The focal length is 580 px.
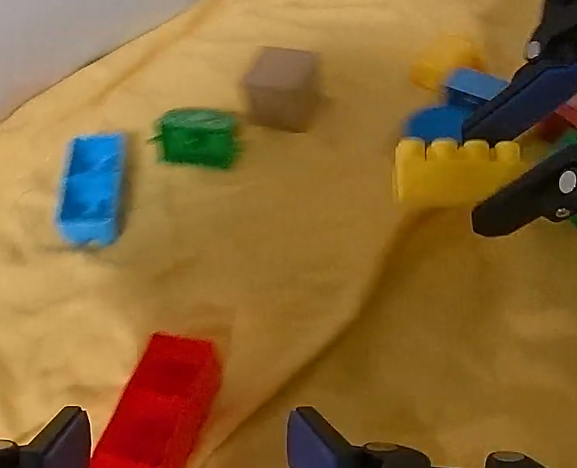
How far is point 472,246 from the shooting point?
0.746ft

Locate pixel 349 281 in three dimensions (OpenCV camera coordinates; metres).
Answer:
(0.024, 0.018, 0.222)

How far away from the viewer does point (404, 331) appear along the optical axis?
20.8 cm

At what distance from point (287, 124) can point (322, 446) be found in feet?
0.624

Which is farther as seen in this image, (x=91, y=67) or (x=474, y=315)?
(x=91, y=67)

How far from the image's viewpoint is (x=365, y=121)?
0.279 meters

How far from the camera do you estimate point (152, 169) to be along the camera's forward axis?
27.1 centimetres

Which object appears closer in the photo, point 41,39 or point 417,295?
point 417,295

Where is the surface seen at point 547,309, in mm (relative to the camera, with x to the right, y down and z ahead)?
(101, 26, 207)

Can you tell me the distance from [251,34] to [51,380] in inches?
8.67

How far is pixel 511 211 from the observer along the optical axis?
18.6cm

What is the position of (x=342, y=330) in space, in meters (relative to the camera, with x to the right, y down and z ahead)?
(0.020, 0.035, 0.210)

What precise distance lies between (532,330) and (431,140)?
0.098m

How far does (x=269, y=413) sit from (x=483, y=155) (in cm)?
11.8

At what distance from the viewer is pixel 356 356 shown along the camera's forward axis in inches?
8.00

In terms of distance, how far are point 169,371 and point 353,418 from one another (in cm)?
6.5

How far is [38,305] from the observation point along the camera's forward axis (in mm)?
226

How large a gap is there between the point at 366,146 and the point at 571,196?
0.123 metres

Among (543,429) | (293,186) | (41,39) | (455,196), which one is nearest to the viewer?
(543,429)

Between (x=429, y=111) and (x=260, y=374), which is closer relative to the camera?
(x=260, y=374)

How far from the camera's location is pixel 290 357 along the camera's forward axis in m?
0.205

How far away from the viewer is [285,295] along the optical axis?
224 millimetres

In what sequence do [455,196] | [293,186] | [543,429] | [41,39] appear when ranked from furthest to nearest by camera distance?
1. [41,39]
2. [293,186]
3. [455,196]
4. [543,429]
